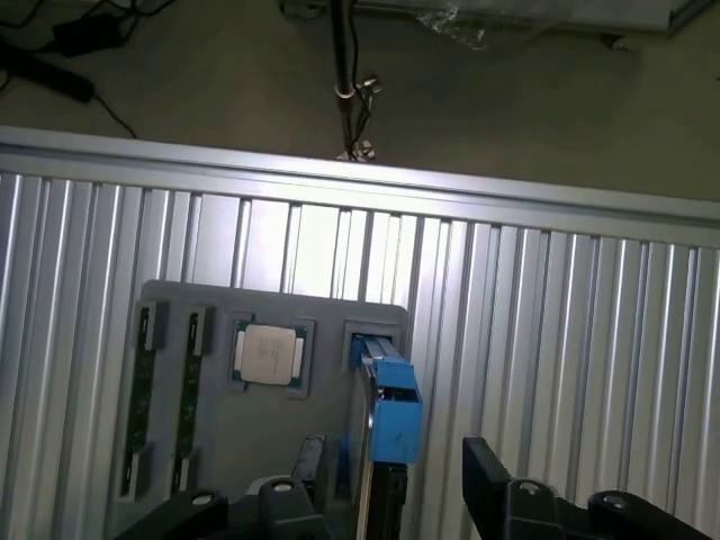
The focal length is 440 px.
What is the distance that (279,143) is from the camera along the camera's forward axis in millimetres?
1182

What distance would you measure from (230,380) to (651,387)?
328 millimetres

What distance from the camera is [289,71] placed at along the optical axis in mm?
1194

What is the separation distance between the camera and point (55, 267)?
1.126ft

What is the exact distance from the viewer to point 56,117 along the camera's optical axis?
1.174 meters

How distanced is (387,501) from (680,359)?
293 millimetres

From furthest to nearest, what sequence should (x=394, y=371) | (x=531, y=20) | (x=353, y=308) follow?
(x=531, y=20)
(x=353, y=308)
(x=394, y=371)

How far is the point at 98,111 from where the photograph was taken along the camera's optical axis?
1173 mm

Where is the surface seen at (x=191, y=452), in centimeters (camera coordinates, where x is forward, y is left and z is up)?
(32.5, 12.4, -13.1)

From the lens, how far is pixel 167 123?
117.5 cm

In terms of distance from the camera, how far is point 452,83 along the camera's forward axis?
3.915 feet

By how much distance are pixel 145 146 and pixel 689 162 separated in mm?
1392

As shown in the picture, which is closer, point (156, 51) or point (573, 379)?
point (573, 379)

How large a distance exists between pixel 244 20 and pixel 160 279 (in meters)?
1.118

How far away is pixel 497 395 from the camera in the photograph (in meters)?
0.344

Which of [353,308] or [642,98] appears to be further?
[642,98]

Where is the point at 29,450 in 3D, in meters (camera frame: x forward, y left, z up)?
(0.339, 0.255, -0.136)
